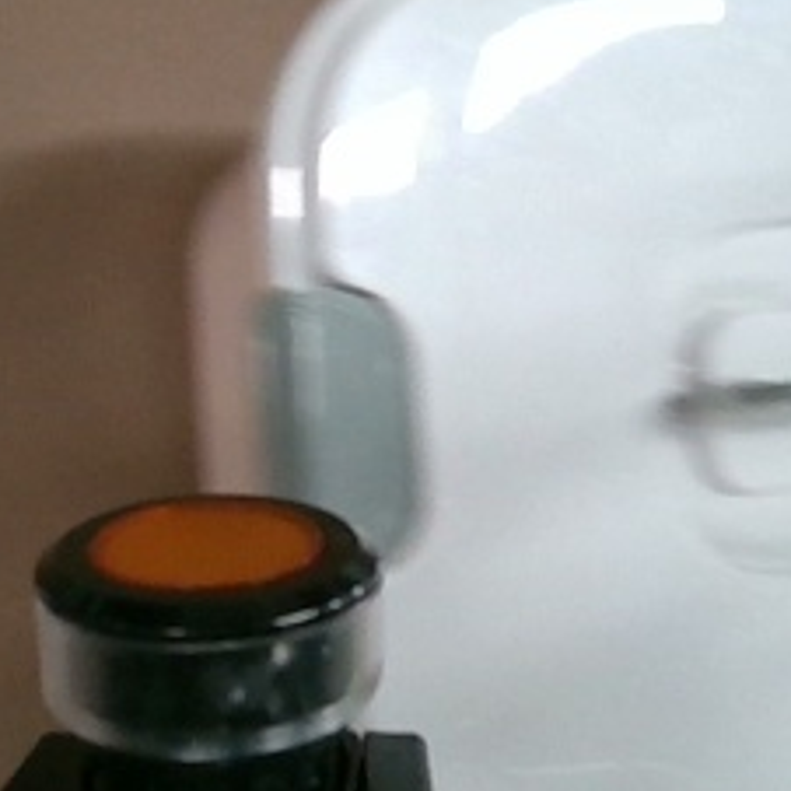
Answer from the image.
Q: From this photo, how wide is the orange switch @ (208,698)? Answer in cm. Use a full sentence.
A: The physical width of the orange switch @ (208,698) comes out to 3.4 centimetres.
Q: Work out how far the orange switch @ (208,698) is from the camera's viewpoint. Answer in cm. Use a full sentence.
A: The distance from the camera to the orange switch @ (208,698) is 12.5 centimetres.
